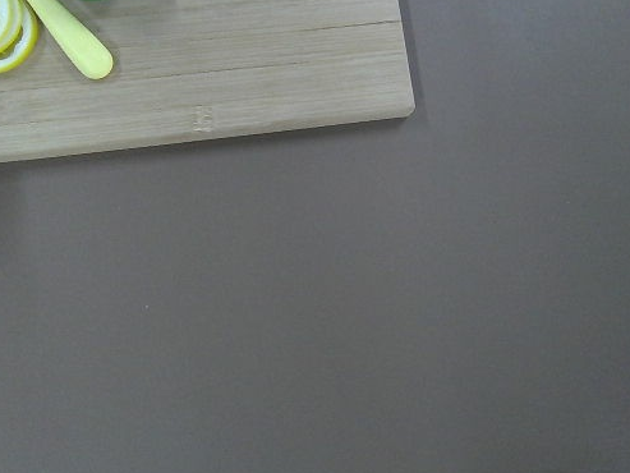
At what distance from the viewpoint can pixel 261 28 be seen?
1.290ft

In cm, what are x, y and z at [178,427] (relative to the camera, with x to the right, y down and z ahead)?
(-8.7, 12.1, 38.2)

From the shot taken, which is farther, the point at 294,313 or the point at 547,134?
the point at 547,134

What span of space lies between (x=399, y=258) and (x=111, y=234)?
191mm

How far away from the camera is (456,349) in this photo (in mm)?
405

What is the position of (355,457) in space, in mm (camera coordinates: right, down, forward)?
(27, 143, 391)

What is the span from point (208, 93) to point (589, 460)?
13.96 inches

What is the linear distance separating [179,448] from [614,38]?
42.1cm

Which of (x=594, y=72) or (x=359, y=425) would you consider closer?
(x=359, y=425)

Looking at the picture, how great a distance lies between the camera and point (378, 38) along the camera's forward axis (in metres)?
0.40

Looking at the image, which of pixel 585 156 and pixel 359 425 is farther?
pixel 585 156

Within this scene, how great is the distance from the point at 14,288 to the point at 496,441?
330 mm

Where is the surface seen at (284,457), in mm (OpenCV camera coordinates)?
(-20, 141, 387)

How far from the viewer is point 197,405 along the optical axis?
384 mm

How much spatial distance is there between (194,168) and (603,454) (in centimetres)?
33.8

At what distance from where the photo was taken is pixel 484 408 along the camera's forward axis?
403 millimetres

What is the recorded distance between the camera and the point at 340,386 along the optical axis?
394 mm

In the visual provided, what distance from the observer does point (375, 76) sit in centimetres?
39.9

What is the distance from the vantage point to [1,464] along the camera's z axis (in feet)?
1.21

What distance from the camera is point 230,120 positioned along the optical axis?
0.39 metres

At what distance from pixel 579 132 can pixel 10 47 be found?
388 mm
